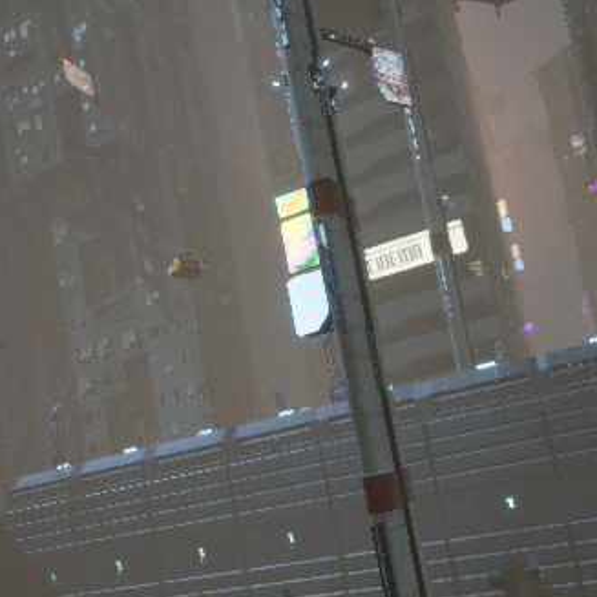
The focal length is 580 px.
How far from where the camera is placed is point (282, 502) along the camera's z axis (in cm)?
3153

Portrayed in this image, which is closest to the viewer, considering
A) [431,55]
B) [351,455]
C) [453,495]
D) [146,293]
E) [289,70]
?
[289,70]

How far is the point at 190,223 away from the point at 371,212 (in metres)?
24.1

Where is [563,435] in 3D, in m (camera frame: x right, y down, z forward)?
(12.37, 6.35, 25.06)

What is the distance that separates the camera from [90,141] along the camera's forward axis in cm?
5863

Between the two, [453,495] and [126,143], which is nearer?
[453,495]

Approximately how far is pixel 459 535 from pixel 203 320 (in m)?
36.0

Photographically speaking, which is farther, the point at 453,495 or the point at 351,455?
the point at 351,455

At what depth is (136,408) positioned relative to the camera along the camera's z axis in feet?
191

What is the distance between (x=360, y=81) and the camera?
4734 cm

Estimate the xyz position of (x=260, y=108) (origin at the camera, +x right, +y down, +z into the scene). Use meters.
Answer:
(-4.09, -24.28, 86.54)

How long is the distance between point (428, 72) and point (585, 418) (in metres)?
30.9

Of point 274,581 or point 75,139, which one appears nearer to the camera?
point 274,581

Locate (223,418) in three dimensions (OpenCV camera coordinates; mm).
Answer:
(-6972, 12023, 57713)

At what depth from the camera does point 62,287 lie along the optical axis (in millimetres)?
62535

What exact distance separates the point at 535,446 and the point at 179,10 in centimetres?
6367

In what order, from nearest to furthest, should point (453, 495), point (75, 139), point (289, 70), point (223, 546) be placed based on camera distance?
1. point (289, 70)
2. point (453, 495)
3. point (223, 546)
4. point (75, 139)

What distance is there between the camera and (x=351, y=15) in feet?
148

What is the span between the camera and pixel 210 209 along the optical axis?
64914 millimetres

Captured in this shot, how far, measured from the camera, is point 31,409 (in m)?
60.0

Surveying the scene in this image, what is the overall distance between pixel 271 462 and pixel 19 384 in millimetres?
35983

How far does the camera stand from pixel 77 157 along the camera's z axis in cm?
5674

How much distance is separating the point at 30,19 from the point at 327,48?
32558 millimetres
